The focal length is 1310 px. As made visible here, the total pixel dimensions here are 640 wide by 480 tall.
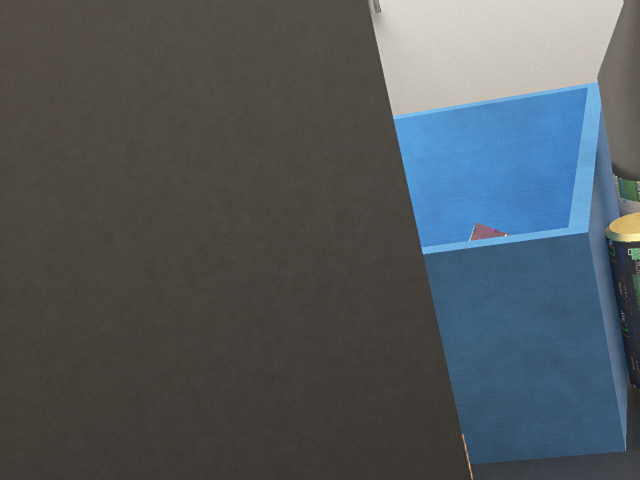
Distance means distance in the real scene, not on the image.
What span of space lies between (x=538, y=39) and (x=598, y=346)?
1440 mm

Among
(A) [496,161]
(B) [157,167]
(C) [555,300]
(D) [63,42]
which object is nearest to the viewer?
(D) [63,42]

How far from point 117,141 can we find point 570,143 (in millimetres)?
831

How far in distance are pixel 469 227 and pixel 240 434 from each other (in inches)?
31.26

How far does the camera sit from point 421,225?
4.363ft

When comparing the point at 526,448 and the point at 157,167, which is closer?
the point at 157,167

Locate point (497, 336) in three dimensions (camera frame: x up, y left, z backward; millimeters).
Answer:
(-68, -126, -931)

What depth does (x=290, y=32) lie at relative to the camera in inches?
21.52

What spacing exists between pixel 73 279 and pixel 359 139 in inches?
5.93

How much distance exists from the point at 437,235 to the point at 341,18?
779 millimetres

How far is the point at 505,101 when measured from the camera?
1263 millimetres

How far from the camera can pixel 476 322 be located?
36.63 inches

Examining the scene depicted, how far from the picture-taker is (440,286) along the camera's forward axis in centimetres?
92.6

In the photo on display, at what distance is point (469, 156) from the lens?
1292 mm

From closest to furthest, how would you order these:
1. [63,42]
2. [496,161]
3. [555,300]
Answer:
1. [63,42]
2. [555,300]
3. [496,161]

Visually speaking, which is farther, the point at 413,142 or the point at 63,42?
the point at 413,142

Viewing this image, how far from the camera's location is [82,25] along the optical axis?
484mm

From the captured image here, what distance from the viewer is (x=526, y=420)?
0.95 meters

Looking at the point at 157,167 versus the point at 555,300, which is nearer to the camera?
the point at 157,167

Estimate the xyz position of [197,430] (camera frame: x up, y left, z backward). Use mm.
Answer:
(-78, 50, -538)

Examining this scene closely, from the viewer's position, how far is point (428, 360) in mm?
620

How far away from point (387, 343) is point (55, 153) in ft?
0.63

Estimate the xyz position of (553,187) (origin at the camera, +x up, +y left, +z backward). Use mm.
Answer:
(51, -228, -1284)
